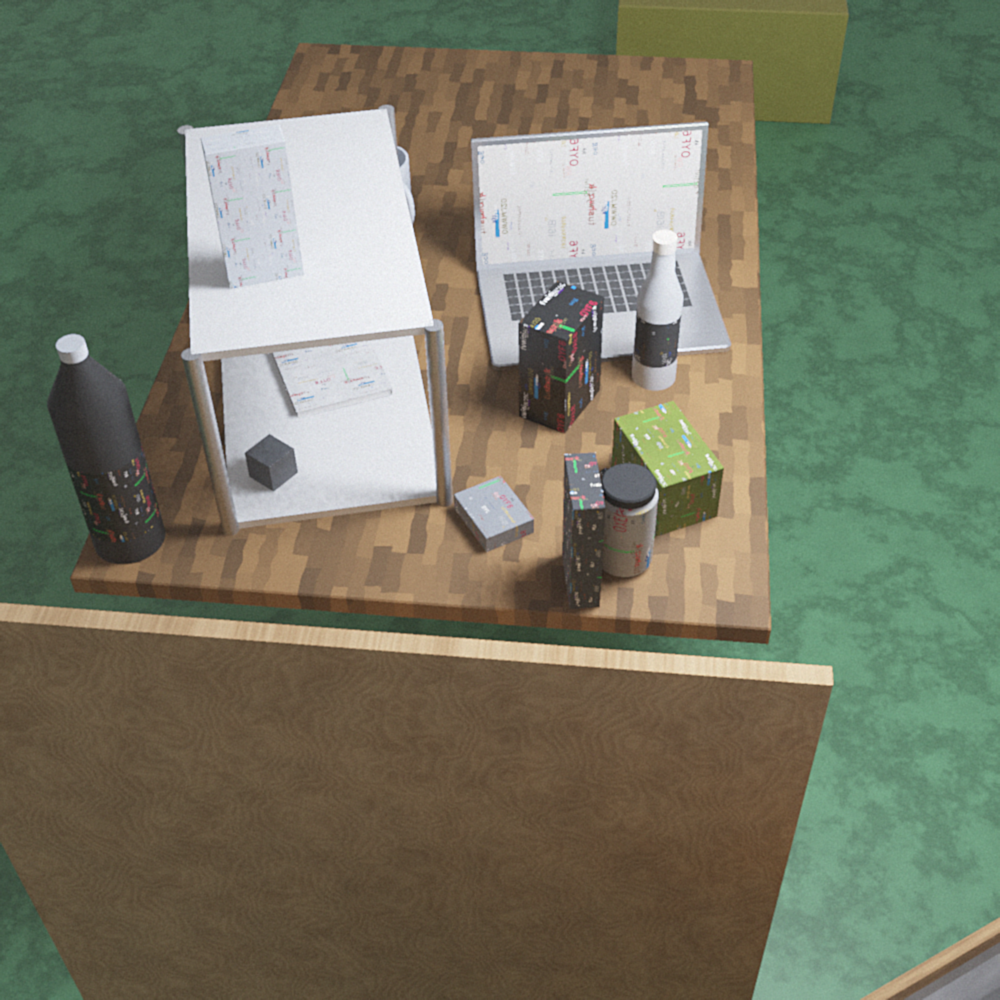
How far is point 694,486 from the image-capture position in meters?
1.679

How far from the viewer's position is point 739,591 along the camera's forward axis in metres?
1.655

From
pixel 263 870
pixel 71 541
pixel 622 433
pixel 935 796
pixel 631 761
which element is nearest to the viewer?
pixel 631 761

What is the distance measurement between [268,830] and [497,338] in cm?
79.5

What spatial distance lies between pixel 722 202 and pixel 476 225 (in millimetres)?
434

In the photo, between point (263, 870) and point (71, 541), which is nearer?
point (263, 870)

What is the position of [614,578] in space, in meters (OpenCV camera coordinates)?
(0.137, 0.094, 1.672)

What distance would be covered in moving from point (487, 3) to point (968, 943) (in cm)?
340.3

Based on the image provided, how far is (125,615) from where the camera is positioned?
126.9 cm

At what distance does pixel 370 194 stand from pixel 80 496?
1.687 feet

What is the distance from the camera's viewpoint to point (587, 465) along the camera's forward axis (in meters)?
1.565

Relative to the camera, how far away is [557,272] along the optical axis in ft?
6.808

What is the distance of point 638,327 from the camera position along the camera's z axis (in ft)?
6.069

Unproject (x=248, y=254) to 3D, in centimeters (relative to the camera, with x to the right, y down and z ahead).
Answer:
(-28.7, -28.0, 159.0)

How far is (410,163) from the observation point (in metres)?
2.312

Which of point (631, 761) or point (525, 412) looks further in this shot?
point (525, 412)

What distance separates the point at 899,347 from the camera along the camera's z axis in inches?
116.27
